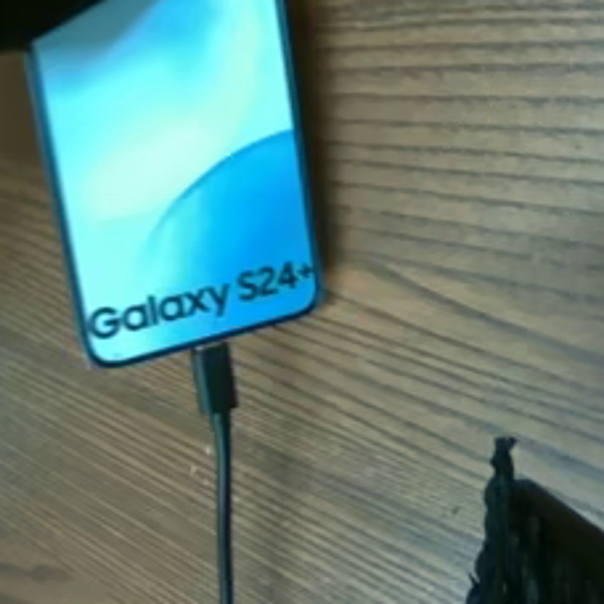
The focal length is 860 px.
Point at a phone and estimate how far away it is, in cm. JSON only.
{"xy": [162, 75], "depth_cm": 23.8}
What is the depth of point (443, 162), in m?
0.256
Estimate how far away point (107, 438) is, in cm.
33.9
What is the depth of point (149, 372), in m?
0.325
